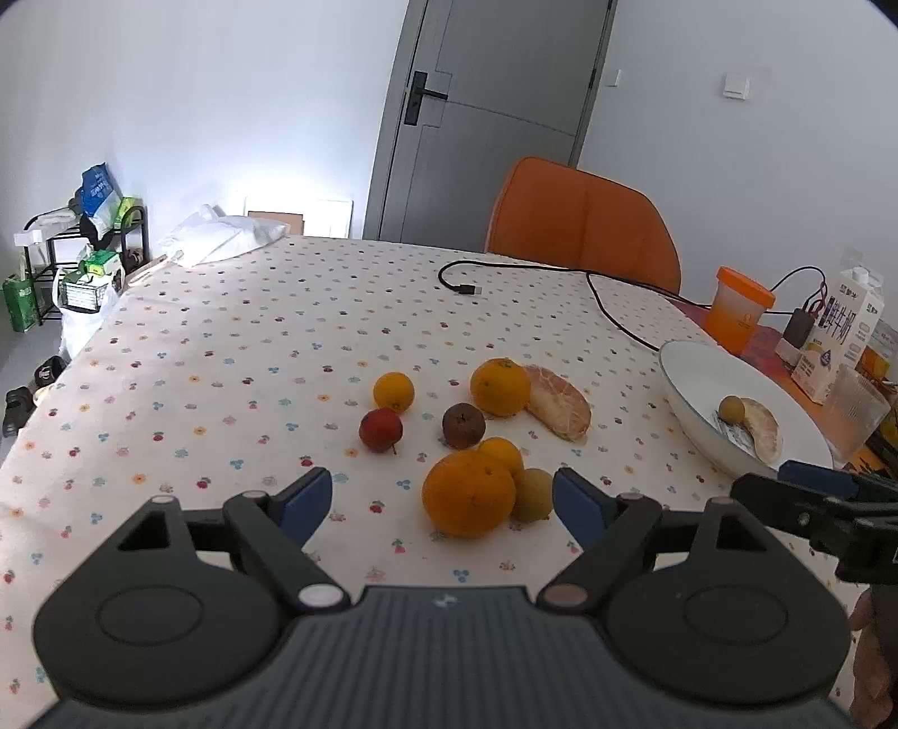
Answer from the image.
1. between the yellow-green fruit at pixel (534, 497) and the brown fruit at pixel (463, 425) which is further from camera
The brown fruit.
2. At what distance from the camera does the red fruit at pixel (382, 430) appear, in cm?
21.6cm.
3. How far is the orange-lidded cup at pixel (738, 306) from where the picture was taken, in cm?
48.2cm.
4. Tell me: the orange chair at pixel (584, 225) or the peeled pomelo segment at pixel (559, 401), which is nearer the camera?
The peeled pomelo segment.
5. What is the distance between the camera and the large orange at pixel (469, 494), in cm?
17.5cm.
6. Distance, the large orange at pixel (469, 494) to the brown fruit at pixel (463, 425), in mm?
63mm.
